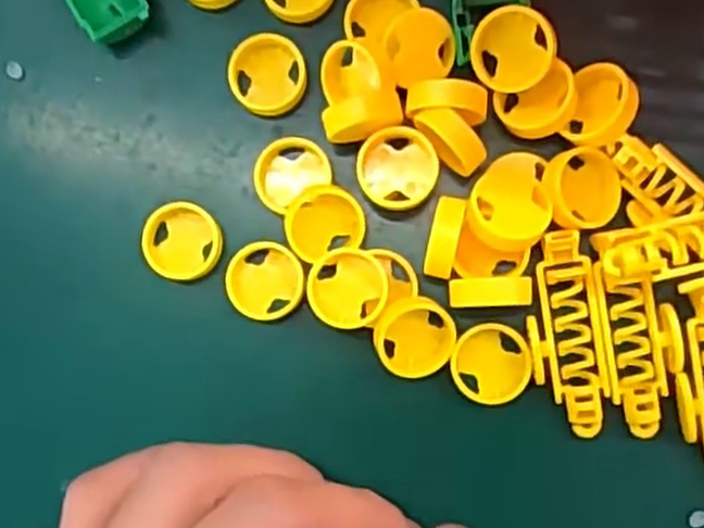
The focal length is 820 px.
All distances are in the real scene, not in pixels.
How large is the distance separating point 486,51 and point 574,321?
0.07m

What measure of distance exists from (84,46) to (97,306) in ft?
0.23

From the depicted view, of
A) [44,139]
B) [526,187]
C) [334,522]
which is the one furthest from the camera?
[44,139]

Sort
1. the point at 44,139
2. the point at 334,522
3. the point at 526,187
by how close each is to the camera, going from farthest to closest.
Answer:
the point at 44,139 > the point at 526,187 > the point at 334,522

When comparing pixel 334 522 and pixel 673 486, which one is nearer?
pixel 334 522

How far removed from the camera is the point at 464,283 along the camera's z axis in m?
0.20

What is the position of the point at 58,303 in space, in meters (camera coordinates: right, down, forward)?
(-0.079, 0.011, 0.220)

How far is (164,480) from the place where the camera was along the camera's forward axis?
17.1cm

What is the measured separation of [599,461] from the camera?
0.650ft

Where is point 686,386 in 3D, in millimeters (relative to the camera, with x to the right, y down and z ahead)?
(79, 29, 194)

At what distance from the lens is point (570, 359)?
0.649ft

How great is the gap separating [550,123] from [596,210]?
2.4 cm

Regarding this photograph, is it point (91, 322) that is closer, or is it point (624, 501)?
point (624, 501)

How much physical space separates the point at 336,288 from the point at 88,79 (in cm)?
8.7

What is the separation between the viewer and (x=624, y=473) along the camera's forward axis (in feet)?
0.65

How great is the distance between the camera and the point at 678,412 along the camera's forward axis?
195 mm

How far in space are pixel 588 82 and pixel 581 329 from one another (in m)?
0.06

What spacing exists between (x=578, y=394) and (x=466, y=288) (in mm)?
37

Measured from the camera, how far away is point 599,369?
196 mm

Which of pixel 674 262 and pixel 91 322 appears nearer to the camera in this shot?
pixel 674 262

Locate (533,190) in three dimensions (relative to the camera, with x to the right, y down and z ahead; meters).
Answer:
(0.043, -0.017, 0.194)

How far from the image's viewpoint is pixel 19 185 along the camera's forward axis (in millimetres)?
219

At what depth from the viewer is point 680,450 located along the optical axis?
196 mm
